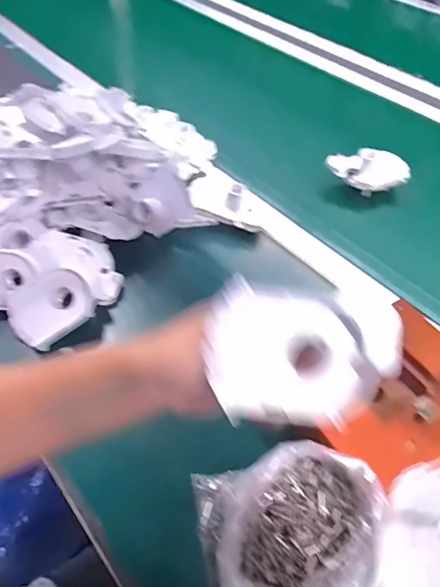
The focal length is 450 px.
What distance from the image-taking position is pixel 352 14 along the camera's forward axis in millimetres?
1304

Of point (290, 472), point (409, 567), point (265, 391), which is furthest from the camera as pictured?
point (290, 472)

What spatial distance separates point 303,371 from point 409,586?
107mm

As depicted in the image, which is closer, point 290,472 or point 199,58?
point 290,472

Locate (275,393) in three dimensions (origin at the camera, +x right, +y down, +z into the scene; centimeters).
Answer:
(3.0, 5.3, 24.0)

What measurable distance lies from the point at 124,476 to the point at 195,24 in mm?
1205

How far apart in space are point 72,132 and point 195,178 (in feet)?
0.518

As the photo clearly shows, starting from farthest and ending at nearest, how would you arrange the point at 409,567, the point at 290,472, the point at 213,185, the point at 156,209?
the point at 213,185, the point at 156,209, the point at 290,472, the point at 409,567

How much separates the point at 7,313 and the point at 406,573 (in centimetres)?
42.0

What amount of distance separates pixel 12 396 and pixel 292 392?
174mm

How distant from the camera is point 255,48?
3.880 feet

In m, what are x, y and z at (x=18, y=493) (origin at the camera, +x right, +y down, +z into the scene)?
(-0.265, 0.263, 0.591)

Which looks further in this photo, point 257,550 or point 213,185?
point 213,185

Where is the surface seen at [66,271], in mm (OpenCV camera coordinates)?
(-158, -23, 461)

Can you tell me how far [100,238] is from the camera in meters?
0.528

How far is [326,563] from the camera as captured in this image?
0.934 ft

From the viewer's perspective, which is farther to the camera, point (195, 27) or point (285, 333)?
point (195, 27)

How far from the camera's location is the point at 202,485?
0.360 meters

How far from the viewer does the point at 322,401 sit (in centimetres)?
24.1

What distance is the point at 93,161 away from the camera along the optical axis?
522mm

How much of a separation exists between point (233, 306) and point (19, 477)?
1.611 ft

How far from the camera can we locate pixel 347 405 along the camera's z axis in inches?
9.46

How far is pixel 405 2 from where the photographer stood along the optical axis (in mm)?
1168
